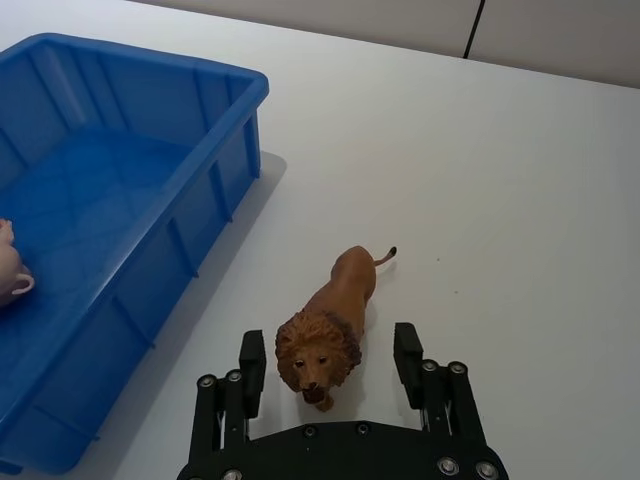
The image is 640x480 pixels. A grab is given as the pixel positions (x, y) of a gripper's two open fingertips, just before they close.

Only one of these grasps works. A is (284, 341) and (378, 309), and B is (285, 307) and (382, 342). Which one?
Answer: B

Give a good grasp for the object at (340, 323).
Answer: [[283, 300], [383, 341]]

